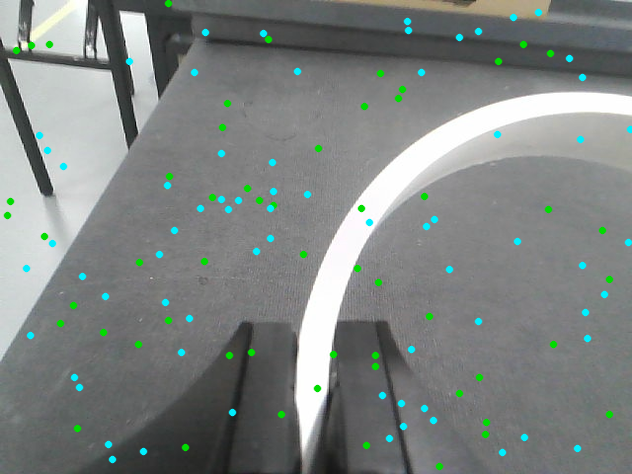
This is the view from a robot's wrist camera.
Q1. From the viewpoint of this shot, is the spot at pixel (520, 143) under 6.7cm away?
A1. no

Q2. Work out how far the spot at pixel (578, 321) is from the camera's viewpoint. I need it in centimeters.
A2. 42cm from the camera.

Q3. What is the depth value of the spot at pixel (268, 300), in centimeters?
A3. 41cm.

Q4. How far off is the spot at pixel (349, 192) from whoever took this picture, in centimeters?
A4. Roughly 53cm.

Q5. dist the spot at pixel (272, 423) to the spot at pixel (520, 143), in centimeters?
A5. Around 11cm, point to point.

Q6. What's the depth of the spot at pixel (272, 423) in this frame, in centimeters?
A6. Approximately 8cm.

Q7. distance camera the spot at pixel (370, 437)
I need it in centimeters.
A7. Around 7cm.

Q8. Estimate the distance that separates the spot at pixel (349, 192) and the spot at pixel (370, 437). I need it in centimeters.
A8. Somewhere around 47cm.

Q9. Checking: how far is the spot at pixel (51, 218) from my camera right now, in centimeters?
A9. 168cm.

